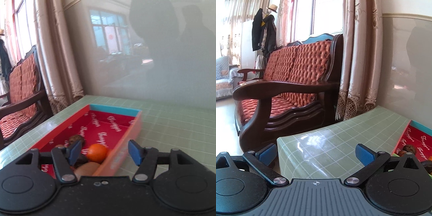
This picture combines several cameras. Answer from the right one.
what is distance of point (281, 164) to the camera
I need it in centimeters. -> approx. 29.0 centimeters
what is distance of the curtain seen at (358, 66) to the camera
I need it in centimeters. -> approx. 58.3 centimeters
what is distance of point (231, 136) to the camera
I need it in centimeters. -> approx. 95.2 centimeters
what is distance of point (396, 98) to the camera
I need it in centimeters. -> approx. 58.7 centimeters
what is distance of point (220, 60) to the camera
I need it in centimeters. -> approx. 199.3 centimeters
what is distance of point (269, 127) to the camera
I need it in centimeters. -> approx. 57.3 centimeters
